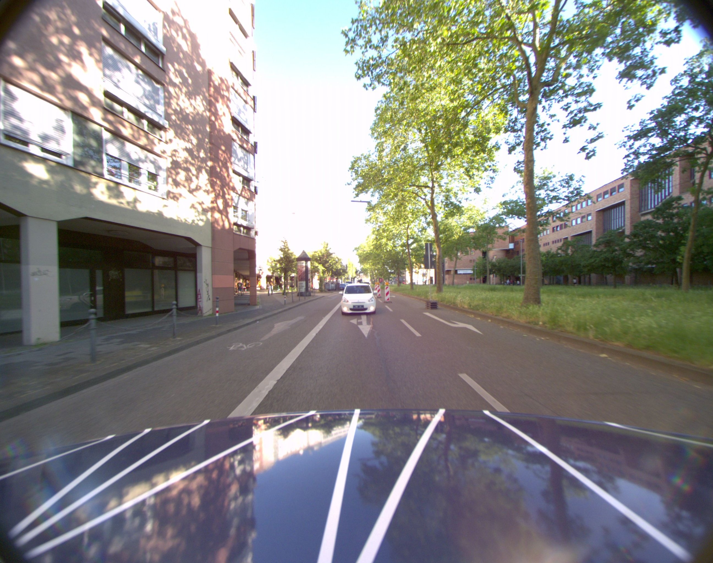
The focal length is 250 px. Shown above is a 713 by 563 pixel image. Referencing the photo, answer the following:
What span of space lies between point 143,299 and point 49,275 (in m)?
5.25

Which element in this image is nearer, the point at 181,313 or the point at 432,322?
the point at 432,322

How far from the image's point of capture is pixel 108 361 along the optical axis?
5440 millimetres

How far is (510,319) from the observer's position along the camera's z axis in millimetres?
8607

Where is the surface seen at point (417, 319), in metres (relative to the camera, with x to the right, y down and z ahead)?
(2.67, 1.59, 11.28)

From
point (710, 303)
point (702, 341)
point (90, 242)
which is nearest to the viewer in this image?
point (702, 341)

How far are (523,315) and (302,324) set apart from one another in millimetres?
7999

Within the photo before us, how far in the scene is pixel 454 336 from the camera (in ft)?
25.3

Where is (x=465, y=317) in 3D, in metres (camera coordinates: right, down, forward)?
(4.71, 1.45, 10.94)

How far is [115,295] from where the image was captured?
10108 mm

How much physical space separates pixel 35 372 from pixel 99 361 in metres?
0.84

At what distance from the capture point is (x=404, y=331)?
8.63 meters

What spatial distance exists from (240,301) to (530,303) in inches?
763

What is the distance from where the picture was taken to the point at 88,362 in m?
5.29

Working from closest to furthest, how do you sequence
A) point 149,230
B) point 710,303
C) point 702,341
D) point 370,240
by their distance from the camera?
point 702,341
point 149,230
point 710,303
point 370,240

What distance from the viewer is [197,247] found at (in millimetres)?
10788

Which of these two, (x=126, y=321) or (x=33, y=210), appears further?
(x=126, y=321)

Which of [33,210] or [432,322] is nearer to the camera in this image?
[33,210]

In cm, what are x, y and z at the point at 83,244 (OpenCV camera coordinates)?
(-998, -144, 910)

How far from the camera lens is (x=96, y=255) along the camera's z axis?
11265mm

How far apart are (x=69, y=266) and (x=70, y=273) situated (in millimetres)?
254

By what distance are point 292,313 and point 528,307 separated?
11282 millimetres

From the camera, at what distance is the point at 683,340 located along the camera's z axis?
15.3 feet
